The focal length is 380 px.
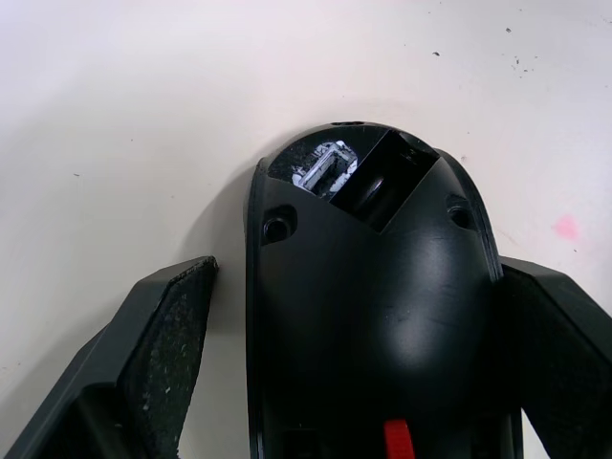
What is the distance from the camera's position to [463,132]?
125 mm

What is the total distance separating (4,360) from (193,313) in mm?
56

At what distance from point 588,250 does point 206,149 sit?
0.120 m

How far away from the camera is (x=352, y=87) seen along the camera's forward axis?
129 mm

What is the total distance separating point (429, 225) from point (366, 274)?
20 millimetres

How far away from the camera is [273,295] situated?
79 mm

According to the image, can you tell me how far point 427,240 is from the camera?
86mm

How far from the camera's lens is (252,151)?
119mm

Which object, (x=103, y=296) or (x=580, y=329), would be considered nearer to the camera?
(x=580, y=329)

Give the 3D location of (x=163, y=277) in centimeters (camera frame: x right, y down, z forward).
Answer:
(-3.0, 1.0, 7.9)

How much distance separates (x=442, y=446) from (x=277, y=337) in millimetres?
39

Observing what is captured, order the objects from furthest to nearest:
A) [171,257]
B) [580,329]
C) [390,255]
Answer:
[171,257], [390,255], [580,329]

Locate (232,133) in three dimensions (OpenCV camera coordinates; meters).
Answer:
(-0.024, -0.031, 0.121)

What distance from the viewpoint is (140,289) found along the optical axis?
0.074 meters

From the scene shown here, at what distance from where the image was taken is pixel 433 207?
0.295 feet

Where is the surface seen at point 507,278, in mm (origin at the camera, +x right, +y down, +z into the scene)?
(46, 12, 87)

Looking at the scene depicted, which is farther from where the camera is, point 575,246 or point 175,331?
point 575,246

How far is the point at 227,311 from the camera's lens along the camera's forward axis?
0.100 metres

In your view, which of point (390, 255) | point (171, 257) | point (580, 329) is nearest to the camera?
point (580, 329)

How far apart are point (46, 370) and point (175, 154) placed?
2.71 inches

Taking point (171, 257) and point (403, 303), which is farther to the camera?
point (171, 257)

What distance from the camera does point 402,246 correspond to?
0.085 m
